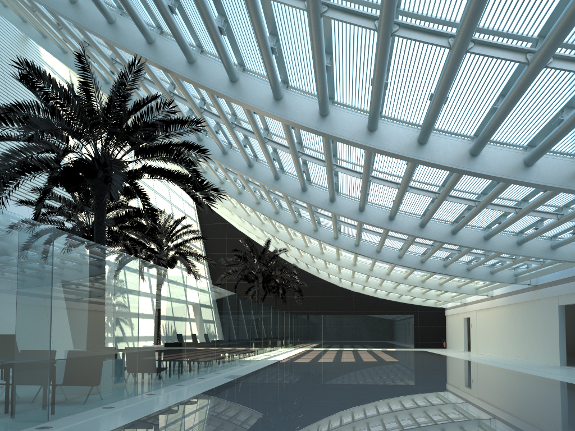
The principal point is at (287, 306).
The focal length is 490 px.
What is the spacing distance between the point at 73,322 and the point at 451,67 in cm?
634

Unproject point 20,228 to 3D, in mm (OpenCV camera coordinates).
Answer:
(-3297, -962, 6045)

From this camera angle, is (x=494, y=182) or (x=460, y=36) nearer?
(x=460, y=36)

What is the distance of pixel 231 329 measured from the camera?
56.5ft

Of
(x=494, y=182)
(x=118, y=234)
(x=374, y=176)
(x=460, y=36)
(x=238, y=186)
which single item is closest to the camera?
(x=460, y=36)

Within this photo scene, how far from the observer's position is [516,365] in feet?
60.7

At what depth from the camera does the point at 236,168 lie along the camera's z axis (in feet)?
51.5

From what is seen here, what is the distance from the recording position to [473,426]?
6.61 metres

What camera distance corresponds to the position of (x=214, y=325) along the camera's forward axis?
1494cm

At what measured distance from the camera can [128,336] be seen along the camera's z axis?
9.05 metres

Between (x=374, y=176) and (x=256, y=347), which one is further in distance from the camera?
(x=256, y=347)

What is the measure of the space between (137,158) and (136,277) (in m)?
3.15

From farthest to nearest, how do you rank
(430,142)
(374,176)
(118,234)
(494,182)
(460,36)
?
(118,234) → (374,176) → (494,182) → (430,142) → (460,36)

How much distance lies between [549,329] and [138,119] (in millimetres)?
16771

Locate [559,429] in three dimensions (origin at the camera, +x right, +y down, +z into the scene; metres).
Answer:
(3.55, 1.61, 6.39)

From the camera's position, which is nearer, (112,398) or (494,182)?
(112,398)

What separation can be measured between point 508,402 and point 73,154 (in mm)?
20526

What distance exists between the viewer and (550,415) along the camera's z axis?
24.5ft

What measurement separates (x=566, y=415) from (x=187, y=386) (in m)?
7.45

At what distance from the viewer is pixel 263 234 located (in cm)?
3341

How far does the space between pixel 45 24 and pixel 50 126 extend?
7965 mm

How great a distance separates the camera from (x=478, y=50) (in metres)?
6.09

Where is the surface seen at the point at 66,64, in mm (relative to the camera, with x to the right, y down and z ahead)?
(-7496, -8206, 16608)
